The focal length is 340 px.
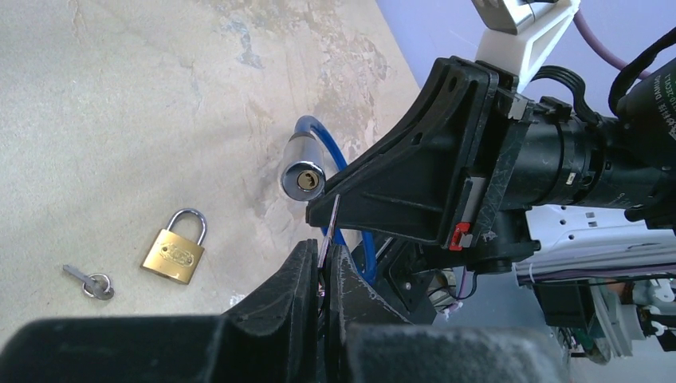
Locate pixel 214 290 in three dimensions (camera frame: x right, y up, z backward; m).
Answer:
(-0.107, -0.080, -0.283)

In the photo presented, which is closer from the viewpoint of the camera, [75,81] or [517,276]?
[75,81]

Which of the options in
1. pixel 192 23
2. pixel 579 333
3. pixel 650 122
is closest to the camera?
pixel 650 122

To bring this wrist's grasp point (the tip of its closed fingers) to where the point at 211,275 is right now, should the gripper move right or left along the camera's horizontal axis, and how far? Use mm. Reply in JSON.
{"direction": "left", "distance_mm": 102}

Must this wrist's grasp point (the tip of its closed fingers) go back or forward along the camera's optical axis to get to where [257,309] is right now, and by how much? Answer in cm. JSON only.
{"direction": "back", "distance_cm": 7.1}

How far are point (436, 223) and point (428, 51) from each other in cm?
54.0

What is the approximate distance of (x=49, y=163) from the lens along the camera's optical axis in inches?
8.93

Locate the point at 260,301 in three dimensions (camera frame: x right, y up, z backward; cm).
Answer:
(-2.0, -2.6, -8.3)

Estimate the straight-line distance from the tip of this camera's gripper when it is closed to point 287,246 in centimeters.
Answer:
20.5

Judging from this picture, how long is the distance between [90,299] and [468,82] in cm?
26.5

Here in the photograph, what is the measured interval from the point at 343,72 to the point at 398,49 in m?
0.199

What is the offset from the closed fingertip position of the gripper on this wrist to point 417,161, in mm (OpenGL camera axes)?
(49, 43, -44)

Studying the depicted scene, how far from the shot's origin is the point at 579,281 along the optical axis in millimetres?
710

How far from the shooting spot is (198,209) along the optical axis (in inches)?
11.45

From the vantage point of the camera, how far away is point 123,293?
238 mm

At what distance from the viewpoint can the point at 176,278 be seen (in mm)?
254

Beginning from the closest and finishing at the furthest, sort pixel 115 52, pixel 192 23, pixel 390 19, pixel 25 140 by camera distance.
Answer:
pixel 25 140
pixel 115 52
pixel 192 23
pixel 390 19

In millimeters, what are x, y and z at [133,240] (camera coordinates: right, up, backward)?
(-155, -34, -251)

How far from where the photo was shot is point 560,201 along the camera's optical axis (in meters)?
0.201

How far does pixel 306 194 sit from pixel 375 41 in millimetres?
479

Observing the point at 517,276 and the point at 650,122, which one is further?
the point at 517,276

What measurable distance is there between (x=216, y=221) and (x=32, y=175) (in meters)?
0.126

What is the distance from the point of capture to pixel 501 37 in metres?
0.182

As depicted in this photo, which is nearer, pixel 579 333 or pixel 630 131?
pixel 630 131

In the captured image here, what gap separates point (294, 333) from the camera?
66mm

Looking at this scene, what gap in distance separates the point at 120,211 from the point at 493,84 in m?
0.259

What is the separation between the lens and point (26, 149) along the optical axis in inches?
8.69
